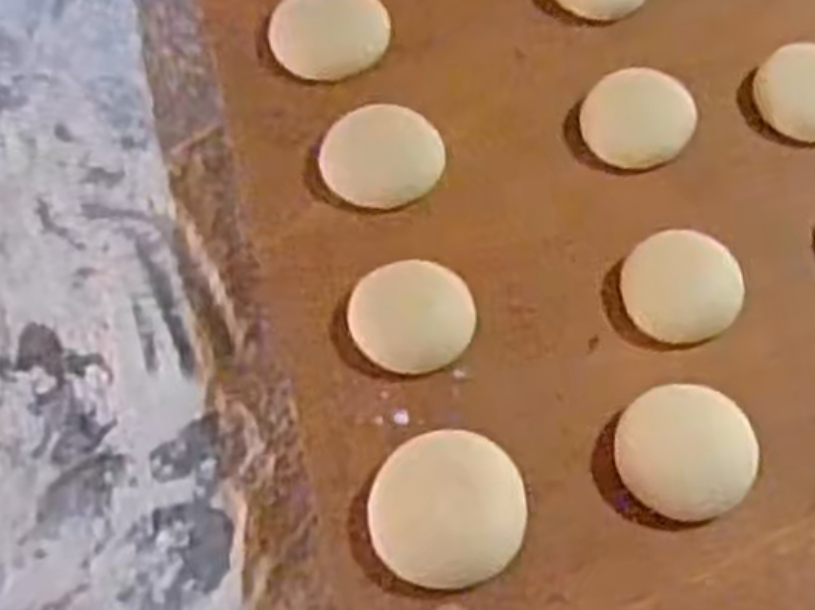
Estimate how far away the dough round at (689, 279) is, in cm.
52.8
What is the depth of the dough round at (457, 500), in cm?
47.7
